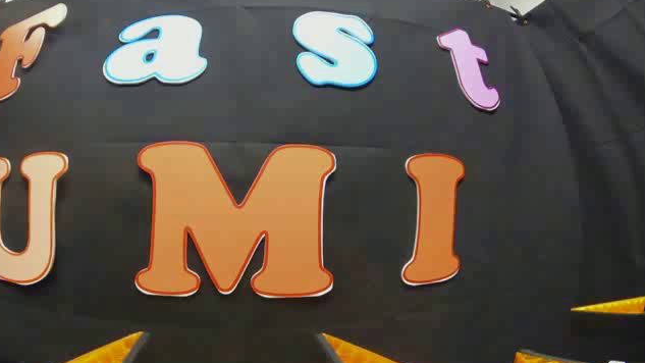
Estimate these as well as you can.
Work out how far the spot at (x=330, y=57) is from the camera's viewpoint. 29.1 in
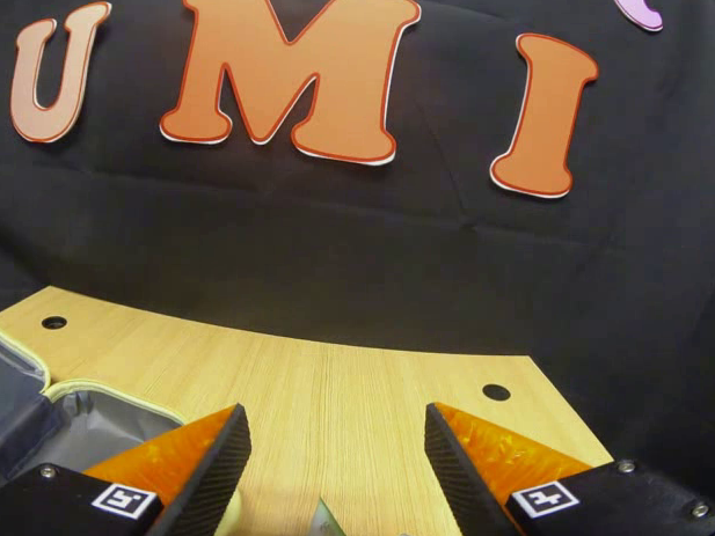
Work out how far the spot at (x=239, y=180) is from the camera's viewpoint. 21.2 in
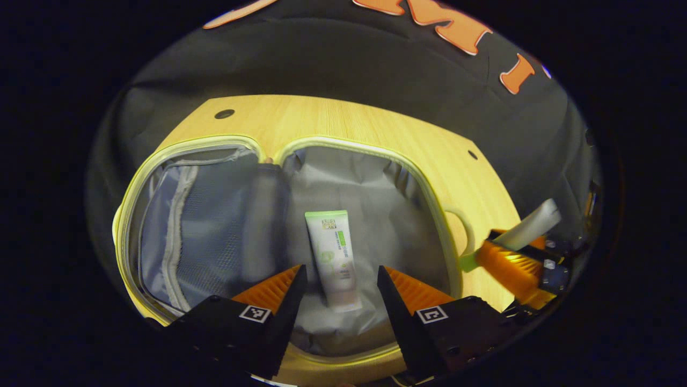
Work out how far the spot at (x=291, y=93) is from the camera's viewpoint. 16.9 in
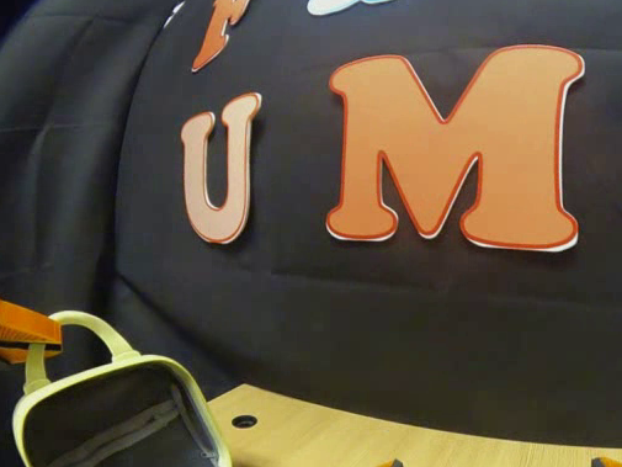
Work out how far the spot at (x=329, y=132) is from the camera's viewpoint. 24.2 in
